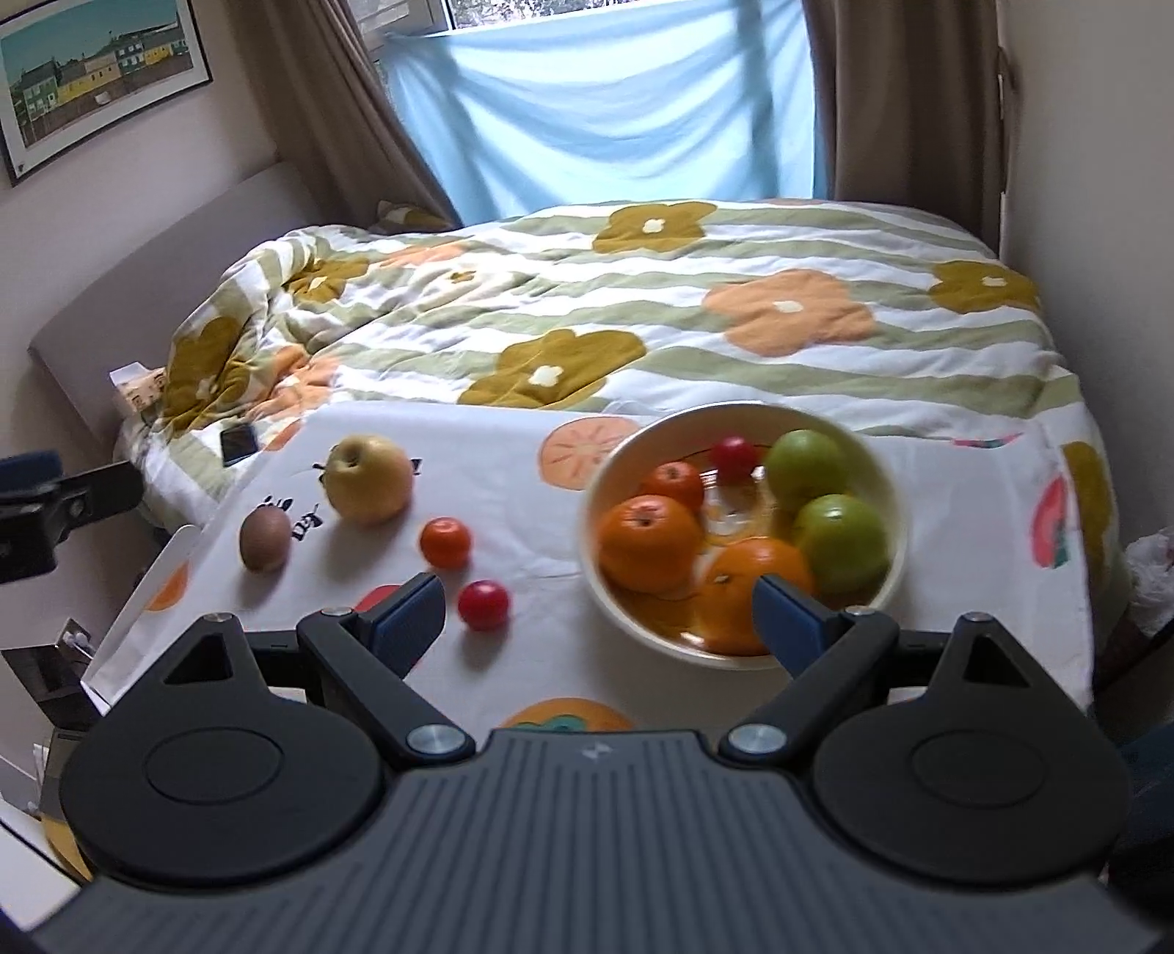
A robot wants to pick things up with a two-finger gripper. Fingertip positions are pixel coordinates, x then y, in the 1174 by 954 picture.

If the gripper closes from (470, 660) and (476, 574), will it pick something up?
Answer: Yes

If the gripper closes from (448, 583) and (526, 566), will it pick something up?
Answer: No

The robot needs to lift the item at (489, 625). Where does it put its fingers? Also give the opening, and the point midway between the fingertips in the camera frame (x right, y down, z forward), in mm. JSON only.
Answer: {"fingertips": [[463, 649], [513, 577]], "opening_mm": 59, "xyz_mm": [-65, 99, 327]}

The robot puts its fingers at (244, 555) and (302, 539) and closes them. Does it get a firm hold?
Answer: Yes

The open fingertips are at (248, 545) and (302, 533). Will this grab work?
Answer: Yes

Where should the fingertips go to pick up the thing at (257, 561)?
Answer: [[238, 565], [304, 548]]

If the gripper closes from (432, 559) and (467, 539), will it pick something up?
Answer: No

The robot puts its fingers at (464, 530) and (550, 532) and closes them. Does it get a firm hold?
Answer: No

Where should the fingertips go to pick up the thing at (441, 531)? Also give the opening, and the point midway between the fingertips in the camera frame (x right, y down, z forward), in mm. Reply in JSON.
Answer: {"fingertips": [[414, 545], [492, 555]], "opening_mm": 65, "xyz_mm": [-99, 67, 369]}

